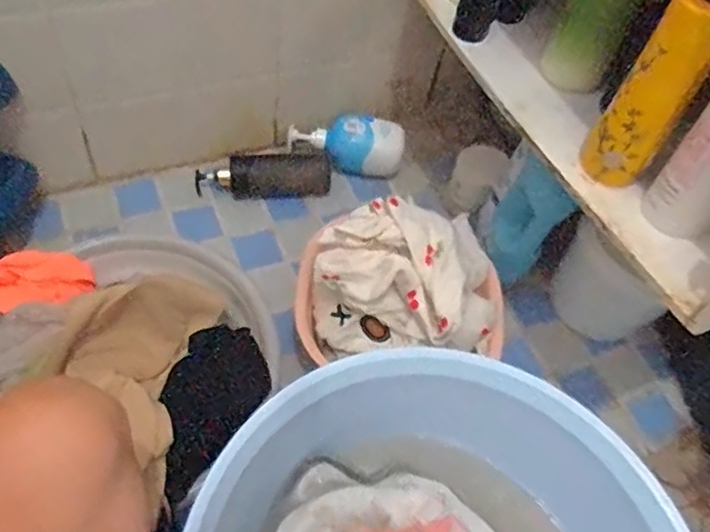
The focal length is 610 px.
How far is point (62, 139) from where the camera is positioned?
89.8 centimetres

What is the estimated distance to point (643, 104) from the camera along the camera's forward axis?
58.5cm

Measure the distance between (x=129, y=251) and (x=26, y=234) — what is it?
297 mm

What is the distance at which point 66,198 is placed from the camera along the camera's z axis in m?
0.955

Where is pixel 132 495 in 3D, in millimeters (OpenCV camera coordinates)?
(-145, 149, 386)

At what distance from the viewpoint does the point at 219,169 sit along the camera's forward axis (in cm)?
98.8

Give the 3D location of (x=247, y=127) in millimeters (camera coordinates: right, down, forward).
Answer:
(-179, -230, 996)

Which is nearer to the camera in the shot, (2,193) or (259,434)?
(259,434)

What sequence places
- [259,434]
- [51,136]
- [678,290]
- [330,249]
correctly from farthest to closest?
[51,136] > [330,249] > [678,290] > [259,434]

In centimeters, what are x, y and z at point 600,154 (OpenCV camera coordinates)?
(25.1, -11.4, 63.6)

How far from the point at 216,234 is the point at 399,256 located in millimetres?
357

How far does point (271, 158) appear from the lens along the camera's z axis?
3.371ft

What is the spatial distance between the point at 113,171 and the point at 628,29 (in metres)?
0.757

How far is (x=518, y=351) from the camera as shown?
99.1cm

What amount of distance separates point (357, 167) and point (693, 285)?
0.572 meters

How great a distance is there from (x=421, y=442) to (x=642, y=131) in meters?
0.373

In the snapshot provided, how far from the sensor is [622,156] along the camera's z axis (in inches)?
24.50

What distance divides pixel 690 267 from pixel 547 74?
30.2cm

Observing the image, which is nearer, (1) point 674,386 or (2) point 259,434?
(2) point 259,434

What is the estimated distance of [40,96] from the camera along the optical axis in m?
0.828

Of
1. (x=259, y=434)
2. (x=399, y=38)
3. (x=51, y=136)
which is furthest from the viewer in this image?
(x=399, y=38)

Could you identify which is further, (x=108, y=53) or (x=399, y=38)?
(x=399, y=38)

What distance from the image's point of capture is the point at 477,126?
1161 mm
